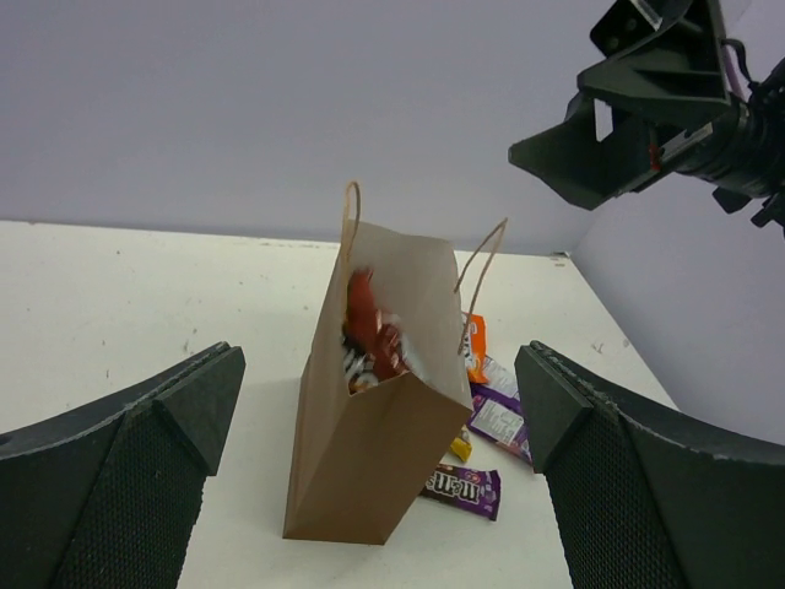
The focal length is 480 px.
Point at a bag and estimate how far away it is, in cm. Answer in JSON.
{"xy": [369, 447], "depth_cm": 39.2}
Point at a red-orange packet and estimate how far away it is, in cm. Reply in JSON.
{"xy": [481, 377], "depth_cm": 72.5}
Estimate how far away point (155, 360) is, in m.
0.59
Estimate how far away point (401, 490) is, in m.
0.44
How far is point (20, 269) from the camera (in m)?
0.62
